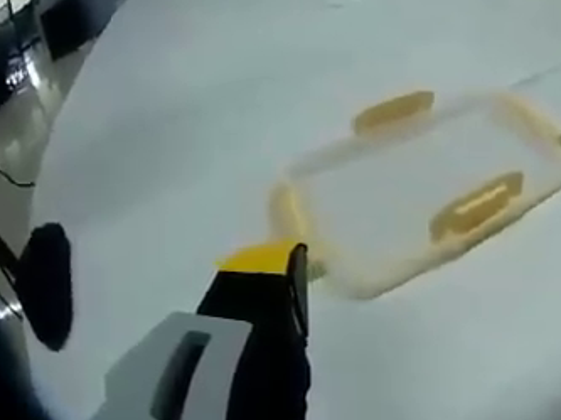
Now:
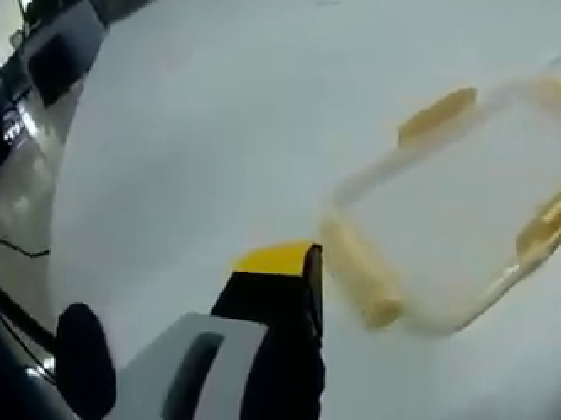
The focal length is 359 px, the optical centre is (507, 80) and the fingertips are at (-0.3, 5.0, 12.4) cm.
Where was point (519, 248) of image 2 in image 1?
[433, 234]
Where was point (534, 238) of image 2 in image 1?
[448, 228]
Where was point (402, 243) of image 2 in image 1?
[340, 215]
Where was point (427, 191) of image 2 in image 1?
[371, 176]
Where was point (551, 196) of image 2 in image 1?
[468, 193]
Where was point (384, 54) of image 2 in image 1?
[370, 56]
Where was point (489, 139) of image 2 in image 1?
[442, 139]
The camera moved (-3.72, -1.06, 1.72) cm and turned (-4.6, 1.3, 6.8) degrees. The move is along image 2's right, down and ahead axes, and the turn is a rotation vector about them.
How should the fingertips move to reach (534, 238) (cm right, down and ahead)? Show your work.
In image 1: (448, 228)
Lens distortion: noticeable, but triangulation still works here
Without the rotation = (448, 228) rotated by (4.6, -1.3, -6.8) degrees = (457, 202)
Shift in x = 457 - 534 = -77 px
Pixels from centre = 457 - 507 = -50 px
Depth = (focal length * move right - pixels from centre * move ahead) / shift = (359 * (-3.72) - (-50) * 1.72) / (-77) = (-1335.48 - (-86)) / (-77) = -1249.48 / (-77) = 16.2 cm
Right of the camera ~ 1.3 cm
Down from the camera ~ 7.7 cm
Offset = (right, down, depth) - fingertips = (1.3, 7.7, 16.2) - (-0.3, 5.0, 12.4) = (1.6, 2.7, 3.8) cm
Is that point where the fingertips would close? no
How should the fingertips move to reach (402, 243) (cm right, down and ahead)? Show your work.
In image 1: (340, 215)
Lens distortion: too large to triangulate
Depth ~ 17.2 cm
Right of the camera ~ -5.6 cm
Down from the camera ~ 8.7 cm
Offset = (right, down, depth) - fingertips = (-5.6, 8.7, 17.2) - (-0.3, 5.0, 12.4) = (-5.3, 3.7, 4.8) cm
Is that point where the fingertips would close? no
